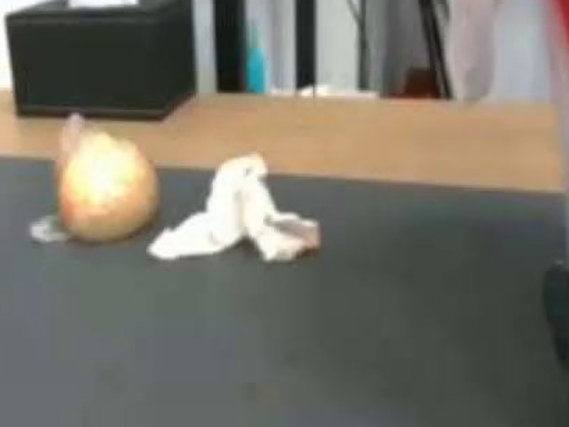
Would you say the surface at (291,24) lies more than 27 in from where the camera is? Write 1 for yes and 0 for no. 1
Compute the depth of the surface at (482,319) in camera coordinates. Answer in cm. 42.6 cm
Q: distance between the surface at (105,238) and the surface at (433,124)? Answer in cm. 37.8 cm
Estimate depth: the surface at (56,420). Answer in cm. 35.5 cm
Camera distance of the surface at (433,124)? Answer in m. 0.738 m
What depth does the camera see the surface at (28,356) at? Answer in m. 0.400 m
